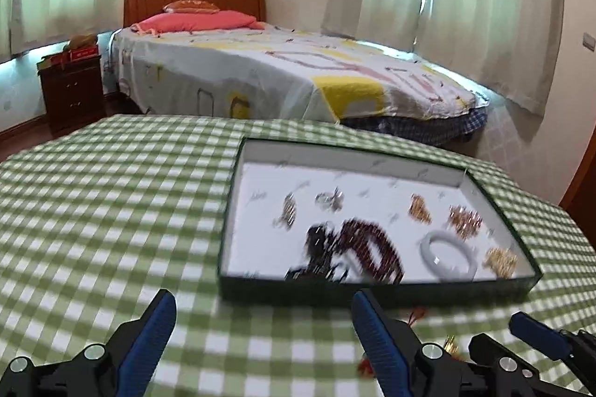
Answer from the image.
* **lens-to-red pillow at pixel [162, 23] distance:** 1.526 m.
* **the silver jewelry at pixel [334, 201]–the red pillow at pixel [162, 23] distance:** 1.964 m.
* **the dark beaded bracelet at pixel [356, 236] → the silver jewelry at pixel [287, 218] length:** 0.068 m.
